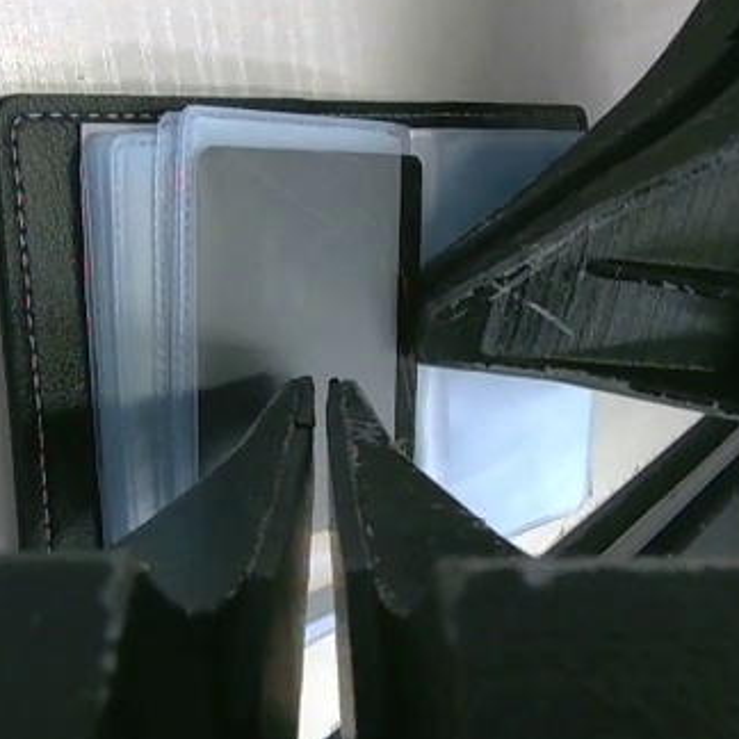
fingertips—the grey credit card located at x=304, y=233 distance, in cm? 2.7 centimeters.
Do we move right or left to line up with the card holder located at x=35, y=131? Left.
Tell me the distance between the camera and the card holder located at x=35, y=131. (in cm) 12.1 centimeters.
